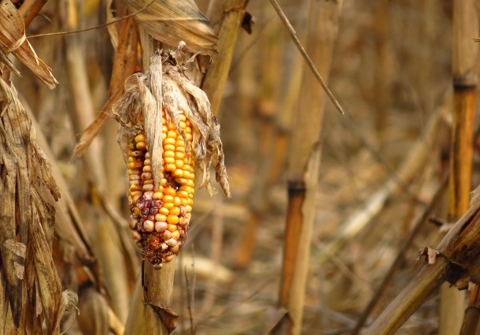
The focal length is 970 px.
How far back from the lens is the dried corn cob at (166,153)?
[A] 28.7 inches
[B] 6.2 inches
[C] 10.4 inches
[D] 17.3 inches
A
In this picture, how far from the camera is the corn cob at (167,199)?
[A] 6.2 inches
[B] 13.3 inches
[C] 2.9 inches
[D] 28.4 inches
D
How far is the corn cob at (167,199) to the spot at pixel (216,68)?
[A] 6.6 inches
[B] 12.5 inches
A
